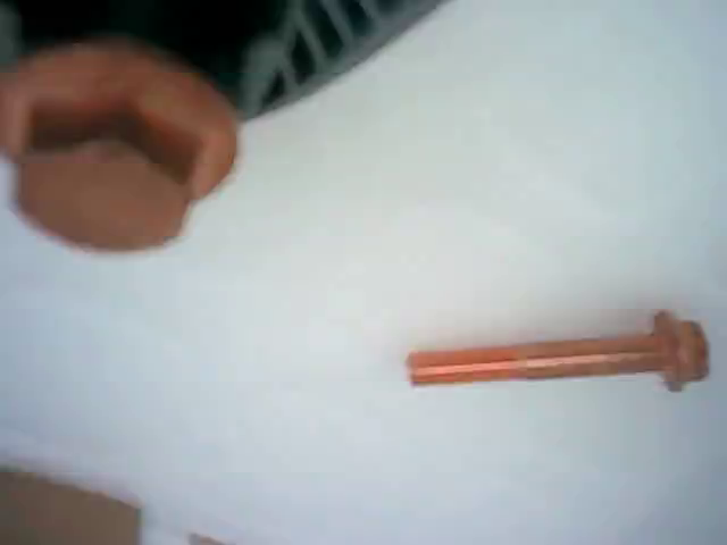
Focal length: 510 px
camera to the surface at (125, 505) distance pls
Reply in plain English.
The surface at (125, 505) sits about 19.8 cm away.

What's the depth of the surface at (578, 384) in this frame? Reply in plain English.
It's roughly 21.9 cm from the lens.

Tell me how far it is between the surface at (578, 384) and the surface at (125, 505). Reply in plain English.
About 18.9 cm.

